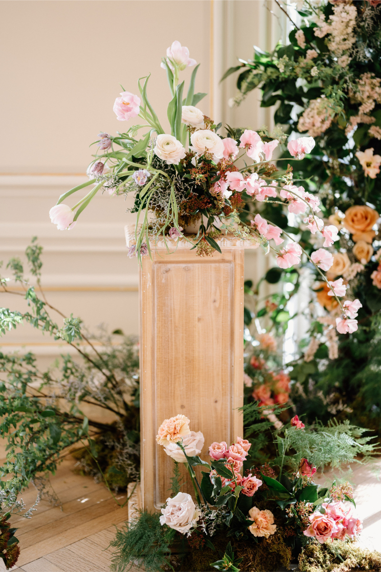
Camera-to-wooden pedestal at [189, 351] range?
(A) 1.35 m
(B) 2.88 m

A

Is the peach rose at [360, 218] nearer the camera than the peach carnation at [173, 430], or is it the reverse?
(A) the peach carnation
(B) the peach rose

A

How far off is the wooden pedestal at [189, 351] from the peach rose at [360, 218]?
(A) 1.18 m
(B) 0.61 m

B

I'd like the distance from the camera to the spot at pixel [132, 416].
(A) 0.45 m
(B) 0.87 m
(C) 3.30 m
(D) 1.70 m

D

For this image, determine the depth of the spot at pixel [268, 7].
(A) 1.80 m
(B) 0.84 m
(C) 3.85 m

A

I need to know if the spot at pixel [364, 286] is closer than 1 m to the camera.
(A) No
(B) Yes

A

is the spot at pixel [130, 300] further away than 1 m from cam
(A) No
(B) Yes

B

